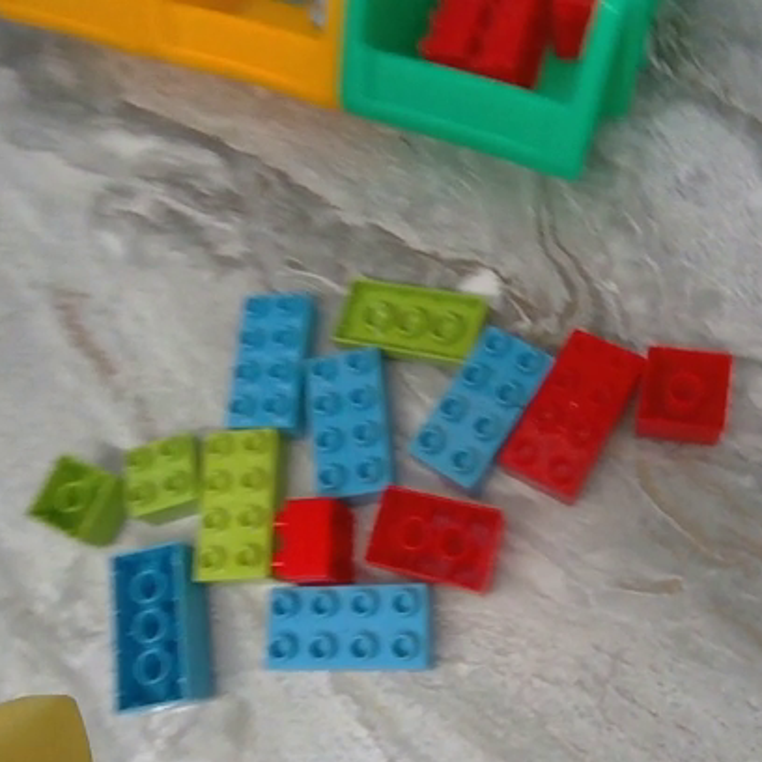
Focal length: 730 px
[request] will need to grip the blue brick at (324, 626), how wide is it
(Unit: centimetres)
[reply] around 3.0 centimetres
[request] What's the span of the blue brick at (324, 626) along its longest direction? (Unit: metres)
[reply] around 0.064 metres
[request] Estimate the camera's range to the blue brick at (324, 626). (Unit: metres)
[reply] around 0.279 metres
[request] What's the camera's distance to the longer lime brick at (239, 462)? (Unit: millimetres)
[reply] around 308 millimetres
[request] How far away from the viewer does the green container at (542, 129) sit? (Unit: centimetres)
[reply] around 30.3 centimetres
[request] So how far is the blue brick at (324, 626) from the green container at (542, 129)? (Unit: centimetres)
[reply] around 22.1 centimetres
